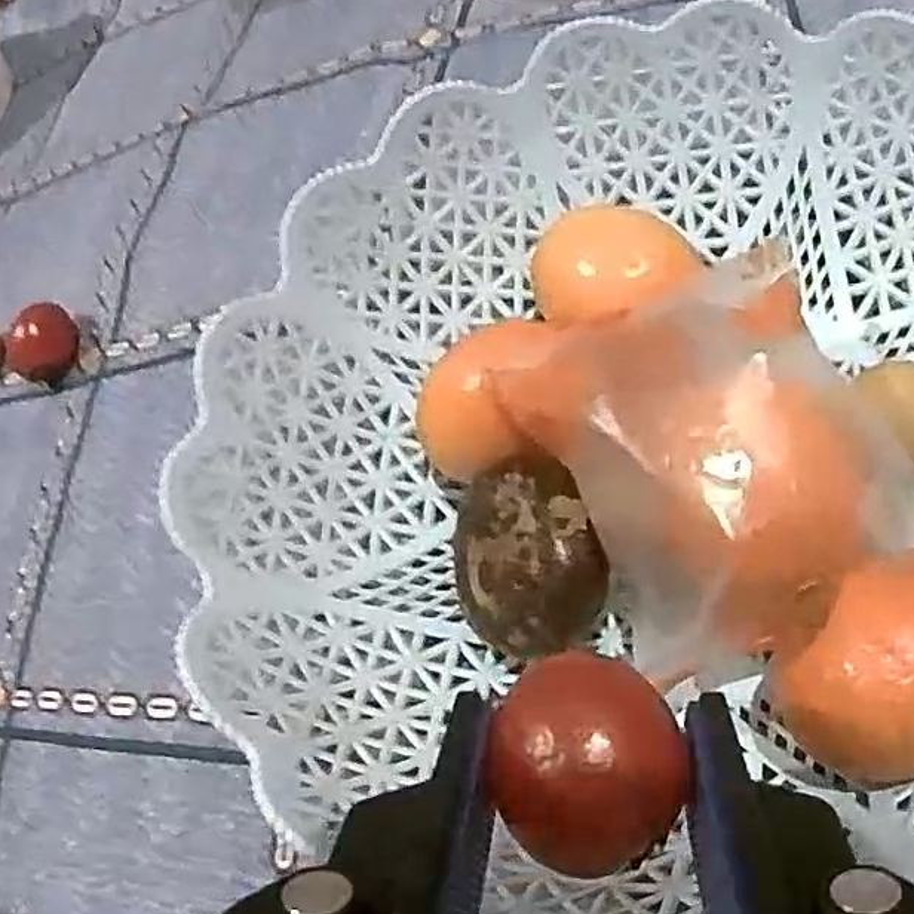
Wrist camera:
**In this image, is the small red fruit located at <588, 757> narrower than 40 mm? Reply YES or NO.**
YES

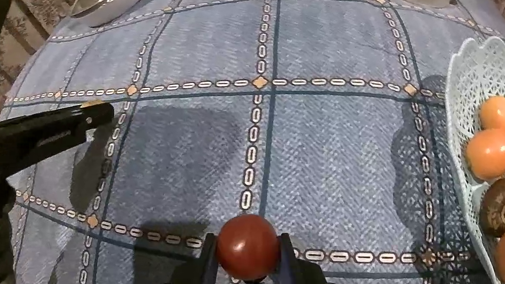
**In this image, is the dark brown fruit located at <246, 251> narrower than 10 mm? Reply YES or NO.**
NO

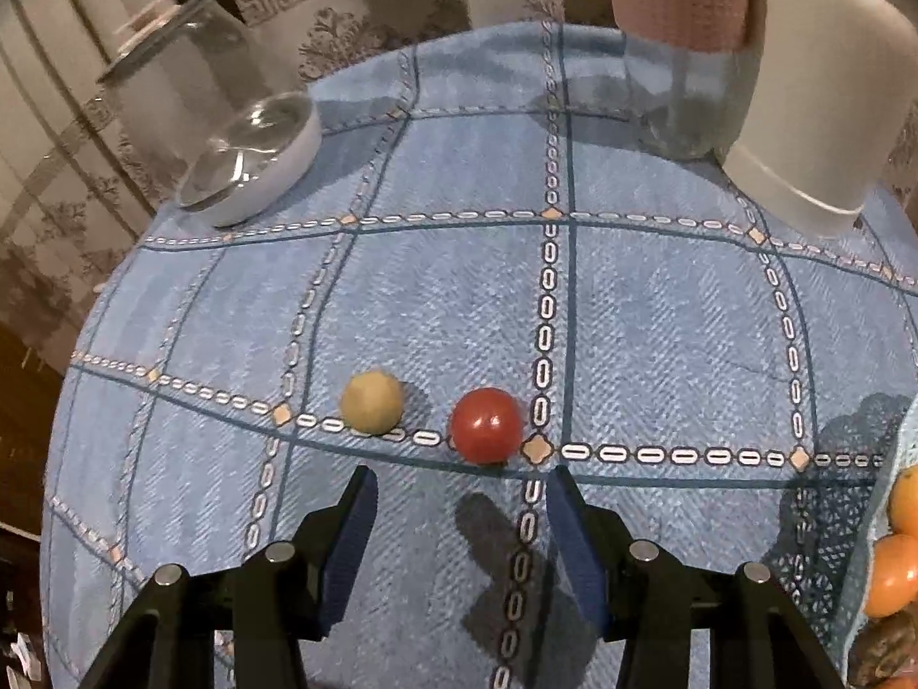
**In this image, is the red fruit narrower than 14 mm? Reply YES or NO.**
NO

